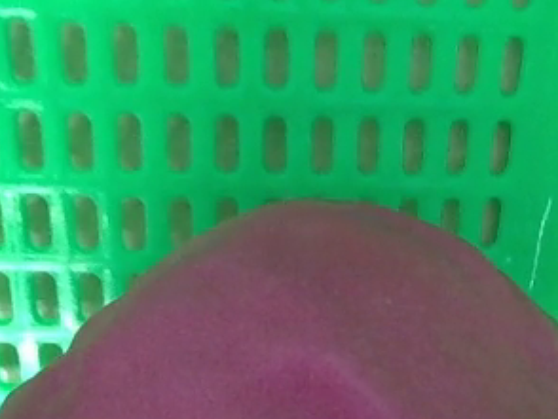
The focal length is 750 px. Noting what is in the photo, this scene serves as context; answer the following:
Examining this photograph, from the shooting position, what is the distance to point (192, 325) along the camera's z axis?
7.9 centimetres

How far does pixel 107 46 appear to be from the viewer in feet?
0.399

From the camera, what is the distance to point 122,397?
76mm

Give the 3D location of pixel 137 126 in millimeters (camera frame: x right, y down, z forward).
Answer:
(-23, -14, 126)

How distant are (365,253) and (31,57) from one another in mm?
67

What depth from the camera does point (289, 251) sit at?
85mm

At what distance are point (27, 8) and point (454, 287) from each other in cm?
7.8

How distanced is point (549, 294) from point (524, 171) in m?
0.027

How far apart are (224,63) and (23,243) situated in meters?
0.047

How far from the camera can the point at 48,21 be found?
0.120 meters

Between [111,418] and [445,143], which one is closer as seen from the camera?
[111,418]

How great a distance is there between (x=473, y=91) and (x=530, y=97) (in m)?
0.010

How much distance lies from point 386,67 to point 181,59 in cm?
3.4

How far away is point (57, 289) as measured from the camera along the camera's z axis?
135mm

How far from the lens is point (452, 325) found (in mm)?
82

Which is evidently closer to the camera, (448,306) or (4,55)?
(448,306)

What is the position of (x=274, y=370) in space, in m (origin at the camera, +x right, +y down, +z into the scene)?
(0.000, 0.016, 0.075)

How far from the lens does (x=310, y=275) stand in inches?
3.24

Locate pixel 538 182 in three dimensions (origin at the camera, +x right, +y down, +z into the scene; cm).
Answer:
(4.8, -0.5, 13.6)

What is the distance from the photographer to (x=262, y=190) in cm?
13.2
